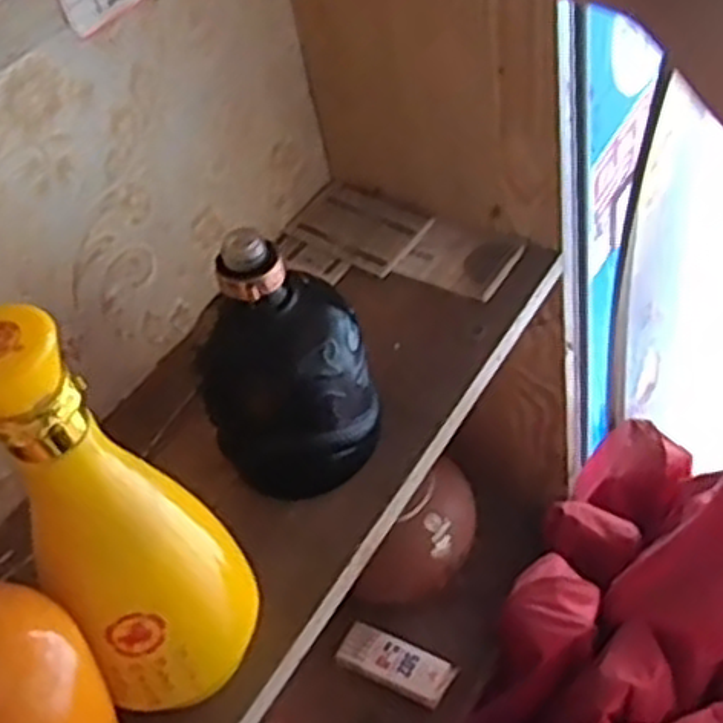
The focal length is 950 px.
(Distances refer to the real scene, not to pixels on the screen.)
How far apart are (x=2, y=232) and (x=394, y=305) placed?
10.62 inches

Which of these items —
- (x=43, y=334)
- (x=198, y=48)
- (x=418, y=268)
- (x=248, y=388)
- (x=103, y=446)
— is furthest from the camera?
(x=418, y=268)

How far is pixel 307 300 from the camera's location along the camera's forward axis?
548 millimetres

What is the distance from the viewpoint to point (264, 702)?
52.6 centimetres

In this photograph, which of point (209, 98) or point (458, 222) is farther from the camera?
point (458, 222)

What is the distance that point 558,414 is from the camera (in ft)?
2.844

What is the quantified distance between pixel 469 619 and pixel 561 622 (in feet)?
0.326

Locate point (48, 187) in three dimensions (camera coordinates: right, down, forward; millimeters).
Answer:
(-184, -104, 574)

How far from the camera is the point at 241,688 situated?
20.83 inches

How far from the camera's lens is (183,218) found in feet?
2.207

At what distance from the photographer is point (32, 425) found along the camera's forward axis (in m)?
0.381

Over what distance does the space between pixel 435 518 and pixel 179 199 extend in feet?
1.226

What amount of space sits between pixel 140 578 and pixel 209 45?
373mm

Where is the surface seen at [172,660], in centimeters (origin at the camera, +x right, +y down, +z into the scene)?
(-8.7, 13.9, 46.6)

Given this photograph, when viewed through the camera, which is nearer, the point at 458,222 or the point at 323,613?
the point at 323,613

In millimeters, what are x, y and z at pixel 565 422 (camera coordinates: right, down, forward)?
(191, 56, 878)

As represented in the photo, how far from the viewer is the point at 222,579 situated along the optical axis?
0.495m

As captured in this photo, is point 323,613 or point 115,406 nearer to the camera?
point 323,613

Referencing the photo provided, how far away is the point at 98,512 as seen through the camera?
0.423 metres

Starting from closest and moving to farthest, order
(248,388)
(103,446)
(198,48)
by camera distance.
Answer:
(103,446), (248,388), (198,48)

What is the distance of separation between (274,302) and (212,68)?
0.213 meters

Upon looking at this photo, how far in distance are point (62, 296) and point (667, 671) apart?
58.4 centimetres

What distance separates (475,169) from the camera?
27.62 inches
